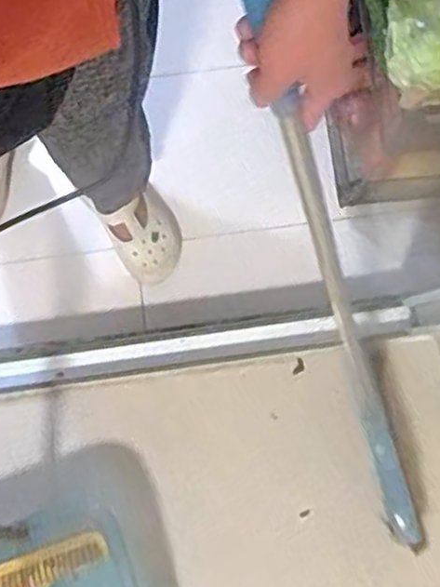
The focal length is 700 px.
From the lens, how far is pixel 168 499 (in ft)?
3.661

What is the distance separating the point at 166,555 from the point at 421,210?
0.645 m

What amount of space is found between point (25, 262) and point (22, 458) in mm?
302

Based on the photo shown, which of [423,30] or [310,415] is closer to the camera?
[423,30]

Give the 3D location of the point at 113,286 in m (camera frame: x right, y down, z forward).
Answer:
(-0.174, -0.016, 1.170)

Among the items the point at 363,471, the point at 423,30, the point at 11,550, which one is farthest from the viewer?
the point at 363,471

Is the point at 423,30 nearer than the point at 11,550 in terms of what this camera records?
Yes

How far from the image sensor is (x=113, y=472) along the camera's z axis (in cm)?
109.1

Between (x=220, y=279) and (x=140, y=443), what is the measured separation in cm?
27.4

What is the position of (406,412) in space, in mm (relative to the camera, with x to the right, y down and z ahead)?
(283, 171, 1137)

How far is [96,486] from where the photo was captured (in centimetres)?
107.9

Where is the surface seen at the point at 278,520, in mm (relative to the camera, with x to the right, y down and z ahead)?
(85, 321, 1126)

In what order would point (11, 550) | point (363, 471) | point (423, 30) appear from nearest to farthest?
point (423, 30) < point (11, 550) < point (363, 471)

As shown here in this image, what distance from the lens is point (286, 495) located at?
1127 mm

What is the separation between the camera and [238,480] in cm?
112.7

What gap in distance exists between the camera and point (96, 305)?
45.89 inches

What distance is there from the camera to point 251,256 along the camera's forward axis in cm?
116.1

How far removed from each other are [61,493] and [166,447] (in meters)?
0.160

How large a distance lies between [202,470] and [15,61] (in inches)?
36.29

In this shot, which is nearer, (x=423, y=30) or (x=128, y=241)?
(x=423, y=30)

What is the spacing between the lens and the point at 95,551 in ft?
3.284

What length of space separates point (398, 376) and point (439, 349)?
0.078 meters
